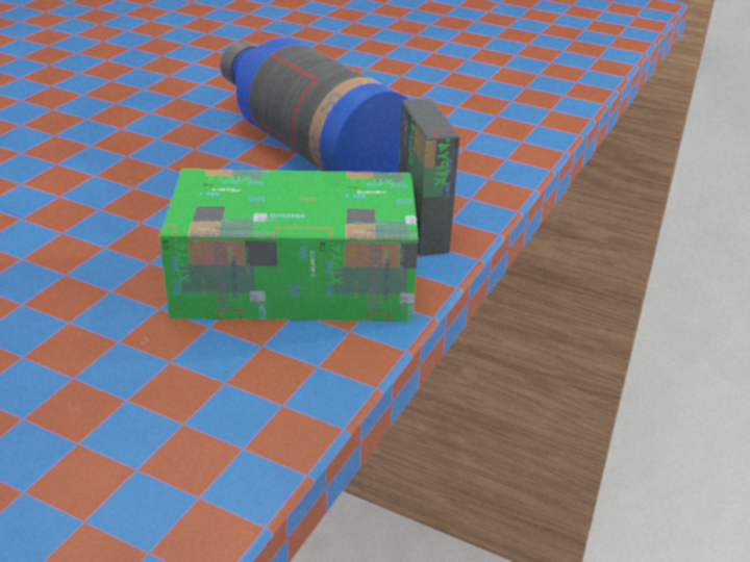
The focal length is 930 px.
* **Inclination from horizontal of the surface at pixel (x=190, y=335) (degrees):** 0
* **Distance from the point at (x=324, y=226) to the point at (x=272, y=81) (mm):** 166
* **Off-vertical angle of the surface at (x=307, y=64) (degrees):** 78
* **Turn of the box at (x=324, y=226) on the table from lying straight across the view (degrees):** 1
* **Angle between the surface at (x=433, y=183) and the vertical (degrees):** 0
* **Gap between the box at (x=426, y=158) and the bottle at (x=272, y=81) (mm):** 28
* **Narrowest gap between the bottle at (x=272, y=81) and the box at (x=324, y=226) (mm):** 48
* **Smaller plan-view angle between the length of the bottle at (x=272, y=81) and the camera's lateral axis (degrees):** 52
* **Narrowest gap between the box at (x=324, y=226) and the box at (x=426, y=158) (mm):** 5
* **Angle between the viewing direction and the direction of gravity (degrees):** 56
